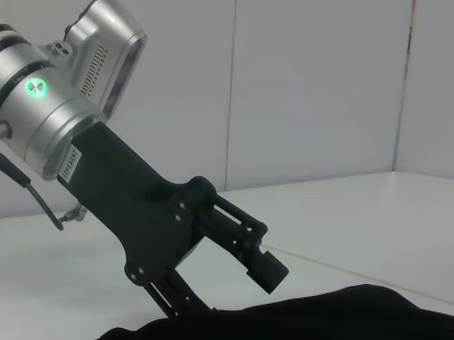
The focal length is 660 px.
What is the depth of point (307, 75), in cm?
105.6
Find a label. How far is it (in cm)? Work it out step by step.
Position in the image: (73, 158)
Edges: (64, 179), (77, 149)
Size in pixels = √((77 − 64)² + (179 − 149)²) = 33 px
Physical size ≈ 2.2 cm
Distance from the camera = focal length × physical size / size in pixels = 660 × 2.2 / 33 = 44.0 cm
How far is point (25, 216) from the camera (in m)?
0.834
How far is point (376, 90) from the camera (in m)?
1.146
